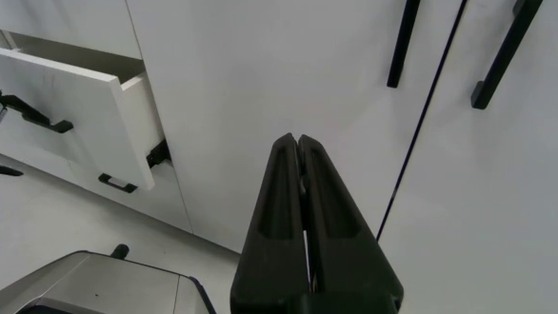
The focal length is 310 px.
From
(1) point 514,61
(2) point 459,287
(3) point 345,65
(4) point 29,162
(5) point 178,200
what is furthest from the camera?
(4) point 29,162

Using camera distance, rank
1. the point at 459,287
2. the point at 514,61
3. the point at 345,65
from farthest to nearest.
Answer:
1. the point at 459,287
2. the point at 345,65
3. the point at 514,61

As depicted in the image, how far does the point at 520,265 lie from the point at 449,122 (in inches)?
9.04

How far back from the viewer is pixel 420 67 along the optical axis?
0.964 ft

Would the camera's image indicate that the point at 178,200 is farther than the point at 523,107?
Yes

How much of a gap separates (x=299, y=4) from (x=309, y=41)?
39 millimetres

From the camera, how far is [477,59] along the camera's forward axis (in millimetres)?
270

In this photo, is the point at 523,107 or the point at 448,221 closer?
the point at 523,107

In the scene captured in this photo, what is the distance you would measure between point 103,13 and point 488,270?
0.634 meters

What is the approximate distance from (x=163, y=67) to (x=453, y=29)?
0.363 metres

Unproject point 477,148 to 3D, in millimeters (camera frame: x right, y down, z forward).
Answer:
(206, -8, 320)

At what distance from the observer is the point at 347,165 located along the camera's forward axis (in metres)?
0.415

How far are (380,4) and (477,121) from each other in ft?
0.485

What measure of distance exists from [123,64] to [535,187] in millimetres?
572

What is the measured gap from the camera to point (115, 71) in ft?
1.677

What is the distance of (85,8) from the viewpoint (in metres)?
0.432

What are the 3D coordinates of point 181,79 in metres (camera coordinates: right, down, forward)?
(-0.139, -0.111, 0.443)

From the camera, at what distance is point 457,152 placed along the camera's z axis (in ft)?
1.089

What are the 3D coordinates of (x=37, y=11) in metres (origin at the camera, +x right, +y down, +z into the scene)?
(-0.377, -0.227, 0.476)

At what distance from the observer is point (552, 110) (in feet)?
0.891

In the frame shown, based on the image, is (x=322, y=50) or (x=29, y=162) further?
(x=29, y=162)

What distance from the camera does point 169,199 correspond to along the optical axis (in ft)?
2.234

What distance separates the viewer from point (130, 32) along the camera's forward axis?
0.427m
